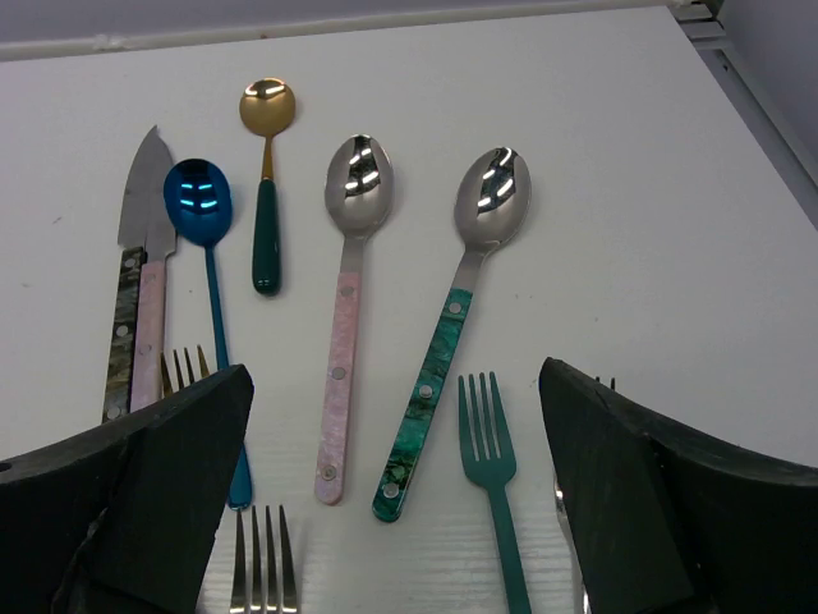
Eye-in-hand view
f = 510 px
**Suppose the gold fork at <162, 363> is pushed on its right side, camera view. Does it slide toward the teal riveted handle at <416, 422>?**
no

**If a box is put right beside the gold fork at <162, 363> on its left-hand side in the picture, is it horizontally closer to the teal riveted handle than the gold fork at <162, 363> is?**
no

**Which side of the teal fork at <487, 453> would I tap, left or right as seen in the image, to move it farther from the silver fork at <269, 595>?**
left

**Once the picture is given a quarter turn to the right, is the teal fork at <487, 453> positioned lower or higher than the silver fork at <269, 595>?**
lower

